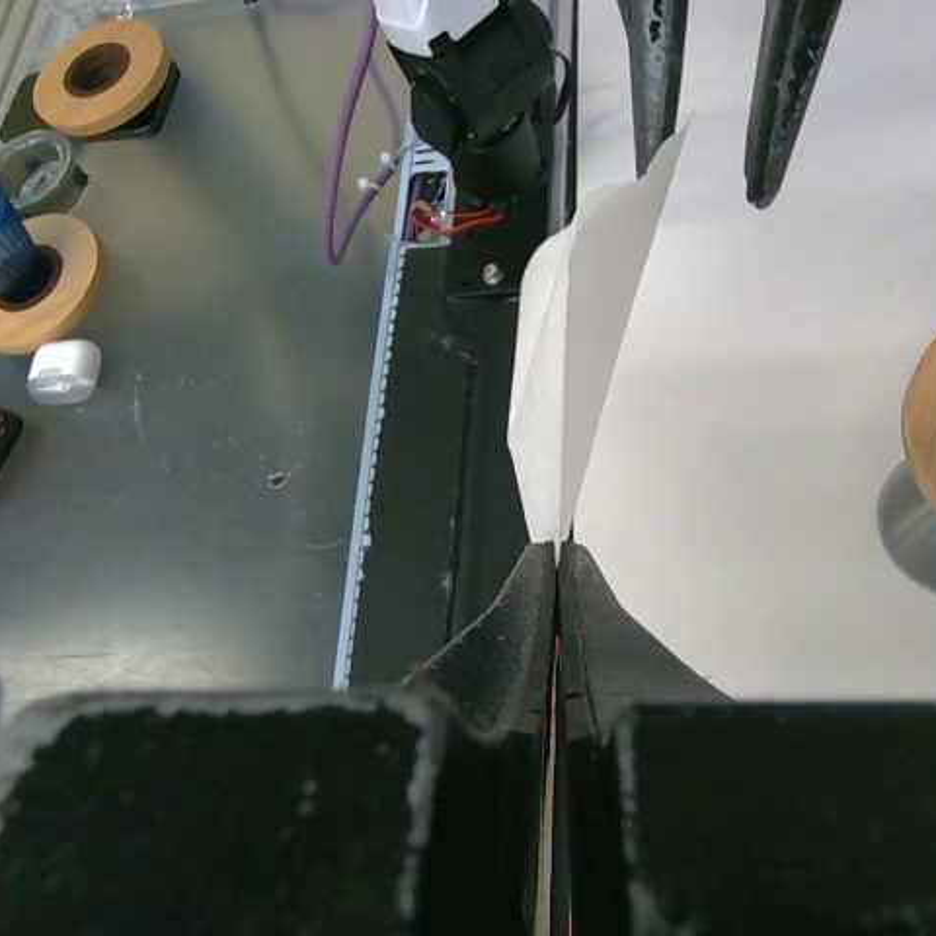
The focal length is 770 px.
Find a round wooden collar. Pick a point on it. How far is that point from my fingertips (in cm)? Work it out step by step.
Where the fingertips would meet: pixel (558, 559), depth: about 14.9 cm
Round wooden collar: pixel (112, 69), depth: about 65.7 cm
Ahead = object depth - fingertip depth = 65.7 - 14.9 = 50.8 cm
Right of the fingertips: about -39.3 cm
Down from the fingertips: about -36.9 cm
Straight-line distance = sqrt(ahead^2 + right^2 + down^2) = sqrt(50.8^2 + (-39.3)^2 + (-36.9)^2) = 74.1 cm
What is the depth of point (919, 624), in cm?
40.8
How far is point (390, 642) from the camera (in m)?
0.457
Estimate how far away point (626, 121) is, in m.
0.567
